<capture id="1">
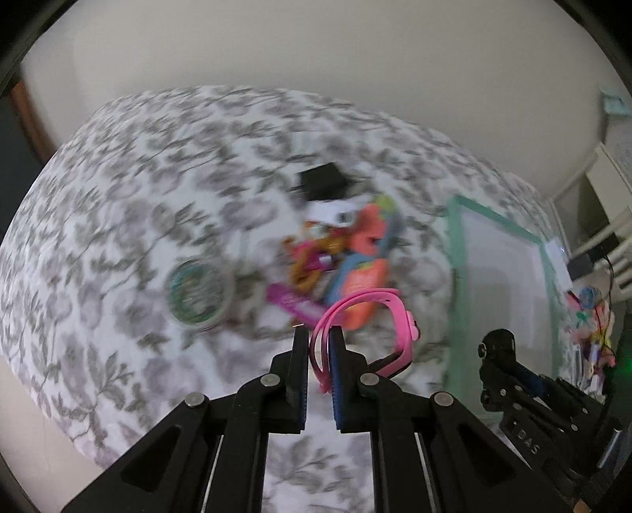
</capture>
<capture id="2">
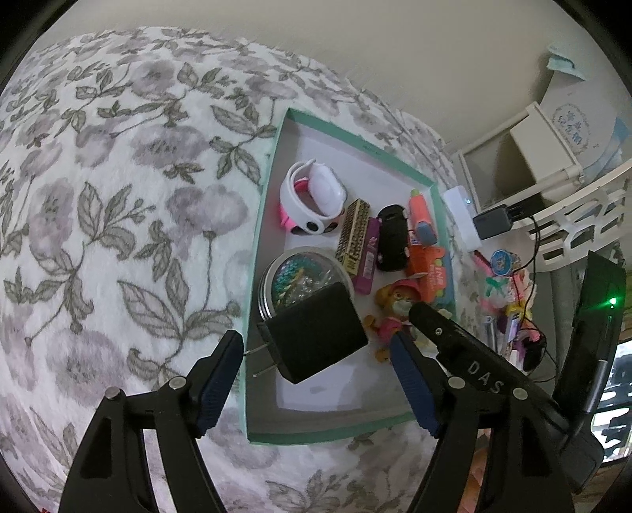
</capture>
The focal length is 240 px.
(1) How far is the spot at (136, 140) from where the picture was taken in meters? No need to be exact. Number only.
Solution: 0.16
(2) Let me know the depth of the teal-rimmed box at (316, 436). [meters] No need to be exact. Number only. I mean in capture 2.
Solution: 0.15
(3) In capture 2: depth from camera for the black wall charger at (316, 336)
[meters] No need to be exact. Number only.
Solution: 0.12
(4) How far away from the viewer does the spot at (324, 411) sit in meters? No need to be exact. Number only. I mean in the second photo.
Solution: 0.18
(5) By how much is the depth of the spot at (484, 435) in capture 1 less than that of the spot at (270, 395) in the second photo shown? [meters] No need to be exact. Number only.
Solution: 0.12
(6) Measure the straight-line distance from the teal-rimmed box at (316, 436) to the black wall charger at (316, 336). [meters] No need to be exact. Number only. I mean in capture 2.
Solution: 0.09
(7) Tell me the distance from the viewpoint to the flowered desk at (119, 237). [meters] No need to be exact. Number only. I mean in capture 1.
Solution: 0.23
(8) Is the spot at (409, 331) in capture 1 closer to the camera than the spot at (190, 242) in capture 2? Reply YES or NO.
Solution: YES
